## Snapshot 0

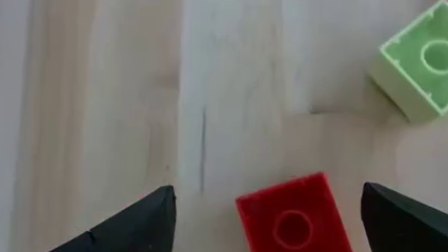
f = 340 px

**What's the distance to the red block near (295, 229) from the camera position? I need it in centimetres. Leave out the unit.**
11.1

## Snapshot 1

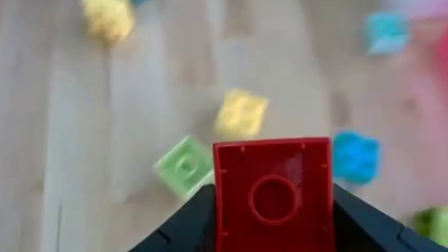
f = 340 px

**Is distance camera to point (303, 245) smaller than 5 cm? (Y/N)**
N

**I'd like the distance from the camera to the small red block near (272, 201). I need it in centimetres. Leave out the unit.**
8.8

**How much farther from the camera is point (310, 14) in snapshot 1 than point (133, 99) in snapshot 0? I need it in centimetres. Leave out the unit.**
18.2

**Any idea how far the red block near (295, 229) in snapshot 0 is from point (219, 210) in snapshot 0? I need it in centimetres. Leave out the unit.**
3.7

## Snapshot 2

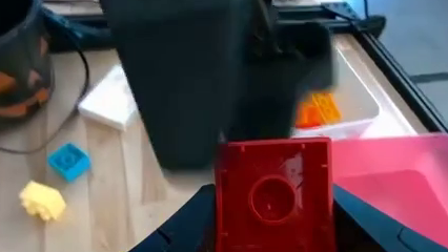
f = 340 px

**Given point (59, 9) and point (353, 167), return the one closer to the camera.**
point (353, 167)

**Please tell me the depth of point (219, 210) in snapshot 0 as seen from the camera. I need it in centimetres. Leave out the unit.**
13.8

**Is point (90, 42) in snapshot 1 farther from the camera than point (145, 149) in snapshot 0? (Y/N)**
Y

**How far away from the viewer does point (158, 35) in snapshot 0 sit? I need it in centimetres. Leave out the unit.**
16.2

